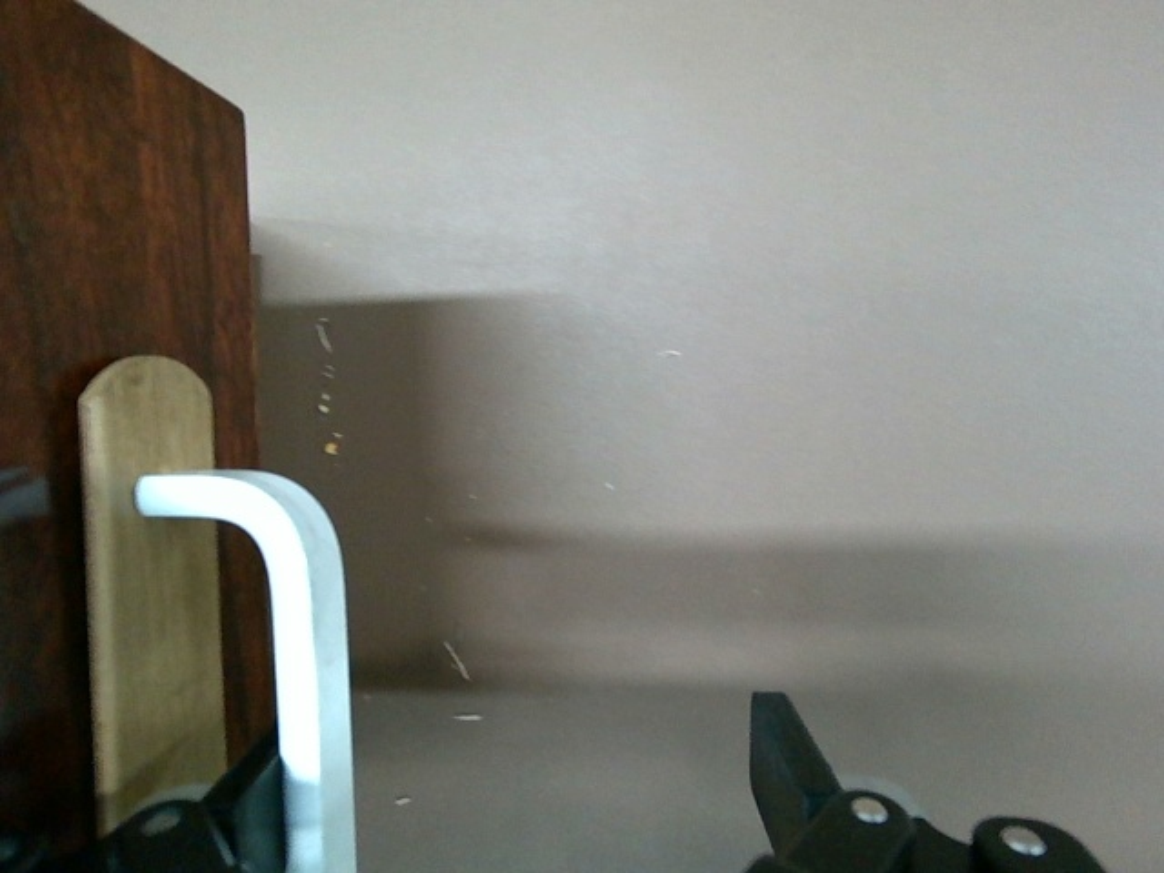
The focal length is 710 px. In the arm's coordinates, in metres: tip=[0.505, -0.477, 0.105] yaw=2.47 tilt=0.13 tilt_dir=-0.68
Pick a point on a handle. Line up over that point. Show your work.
Handle: at (301, 637)
Going straight down, the gripper lands at: (598, 577)
Gap right in the image ≈ -0.031 m
Gap up in the image ≈ 0.034 m, after correcting for the viewing angle (in raw pixels, the point is below the landing spot)
Image right, in the arm's axes = (cos(yaw), sin(yaw)) = (cos(2.47), sin(2.47)) = (-0.783, 0.622)
Image up, in the arm's axes = (-sin(yaw), cos(yaw)) = (-0.622, -0.783)
Move = gap right * image right + gap up * image up = -0.031 * (-0.783, 0.622) + 0.034 * (-0.622, -0.783) = (0.003, -0.046) m
New position = tip + move = (0.505, -0.477) + (0.003, -0.046) = (0.508, -0.523) m
Length of the move = sqrt(0.003^2 + (-0.046)^2) = 0.046 m
Lined up before moving (within 0.02 m)? 0.046 >= 0.02, so no
